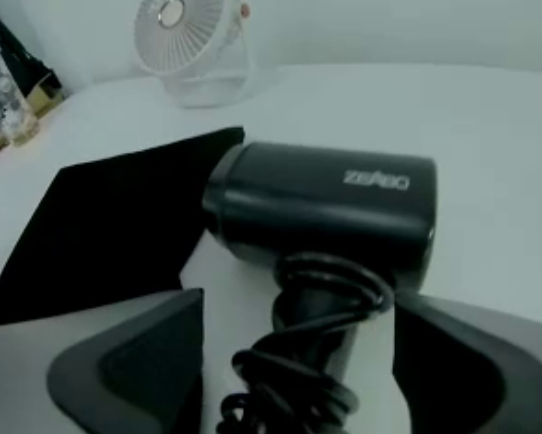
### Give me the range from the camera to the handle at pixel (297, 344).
Roughly 4.3 in from the viewpoint.

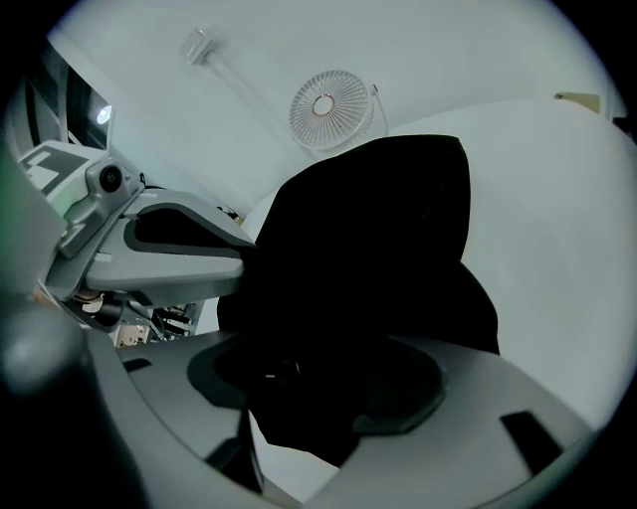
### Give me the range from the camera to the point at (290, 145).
Roughly 15.5 in from the viewpoint.

